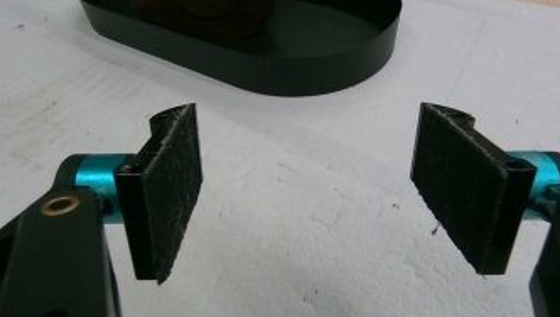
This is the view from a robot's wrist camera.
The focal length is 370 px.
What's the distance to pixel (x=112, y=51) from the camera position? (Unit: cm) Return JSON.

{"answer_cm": 29.4}

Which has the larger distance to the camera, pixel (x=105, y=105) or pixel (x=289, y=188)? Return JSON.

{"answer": "pixel (x=105, y=105)"}

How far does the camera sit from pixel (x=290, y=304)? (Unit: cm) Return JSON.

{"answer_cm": 14.9}

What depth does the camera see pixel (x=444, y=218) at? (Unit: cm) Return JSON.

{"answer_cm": 9.5}

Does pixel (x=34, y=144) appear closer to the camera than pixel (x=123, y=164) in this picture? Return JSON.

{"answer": false}

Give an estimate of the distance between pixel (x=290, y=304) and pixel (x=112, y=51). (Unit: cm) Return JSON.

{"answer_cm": 25.0}

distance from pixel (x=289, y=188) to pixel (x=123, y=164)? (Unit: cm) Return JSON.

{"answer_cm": 11.9}

